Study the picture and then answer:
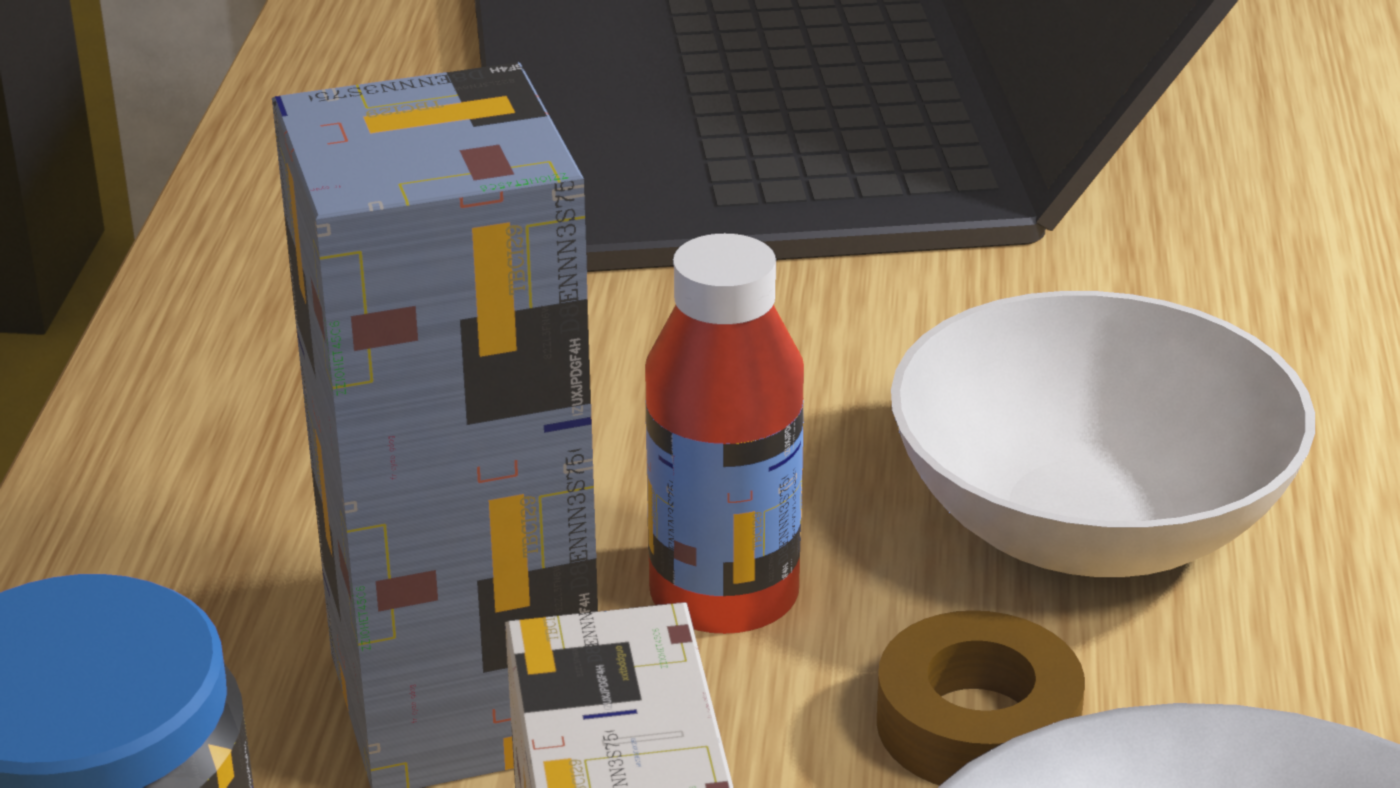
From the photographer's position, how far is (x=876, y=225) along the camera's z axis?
3.302 feet

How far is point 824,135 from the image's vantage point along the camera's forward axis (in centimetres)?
106.5

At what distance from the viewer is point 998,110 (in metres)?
1.08

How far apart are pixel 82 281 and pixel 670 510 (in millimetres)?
2043

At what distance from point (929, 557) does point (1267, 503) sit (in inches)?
4.38

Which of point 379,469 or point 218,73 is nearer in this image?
point 379,469

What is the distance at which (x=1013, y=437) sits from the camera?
89.4 centimetres

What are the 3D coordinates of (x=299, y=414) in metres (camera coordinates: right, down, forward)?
(-0.141, 0.007, 0.923)

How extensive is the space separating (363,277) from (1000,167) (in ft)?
1.43

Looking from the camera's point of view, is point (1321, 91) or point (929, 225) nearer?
point (929, 225)

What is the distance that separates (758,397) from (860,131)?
31.5cm

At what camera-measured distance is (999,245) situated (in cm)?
101.5

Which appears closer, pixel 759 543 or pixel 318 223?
pixel 318 223

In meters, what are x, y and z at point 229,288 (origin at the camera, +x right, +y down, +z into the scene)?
(-0.178, -0.040, 0.993)

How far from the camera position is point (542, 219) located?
2.199 ft

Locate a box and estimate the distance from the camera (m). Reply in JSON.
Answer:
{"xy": [440, 398], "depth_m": 0.691}

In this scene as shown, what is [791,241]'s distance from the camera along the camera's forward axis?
100.2 centimetres

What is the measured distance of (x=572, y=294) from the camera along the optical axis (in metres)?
0.69
